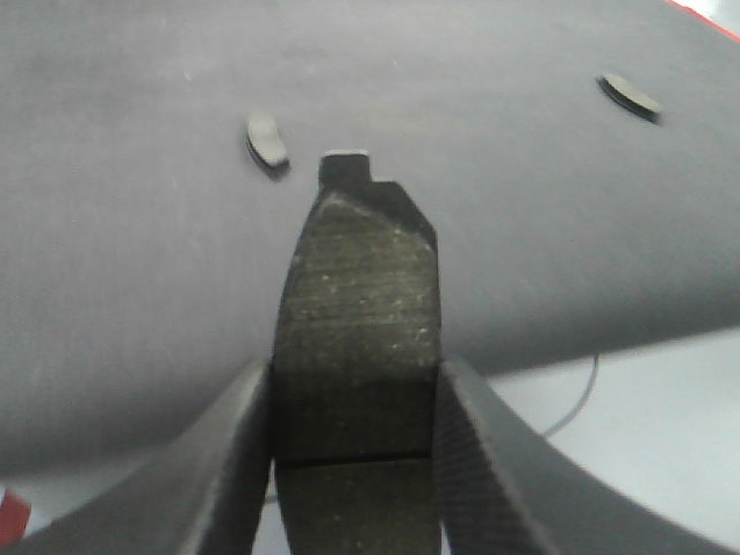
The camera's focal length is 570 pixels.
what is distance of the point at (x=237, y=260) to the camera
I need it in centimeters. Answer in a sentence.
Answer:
Measured from the camera, the point at (x=237, y=260) is 48.8 cm away.
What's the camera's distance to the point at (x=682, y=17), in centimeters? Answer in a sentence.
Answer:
The point at (x=682, y=17) is at a depth of 100.2 cm.
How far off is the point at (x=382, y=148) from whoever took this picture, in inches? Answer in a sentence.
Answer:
The point at (x=382, y=148) is at a depth of 24.6 in.
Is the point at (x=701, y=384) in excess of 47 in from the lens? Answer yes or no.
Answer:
Yes.
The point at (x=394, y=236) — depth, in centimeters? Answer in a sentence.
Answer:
The depth of the point at (x=394, y=236) is 11.9 cm.
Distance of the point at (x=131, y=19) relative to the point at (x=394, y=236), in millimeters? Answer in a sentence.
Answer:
The real-world distance between the point at (x=394, y=236) and the point at (x=131, y=19) is approximately 840 mm.
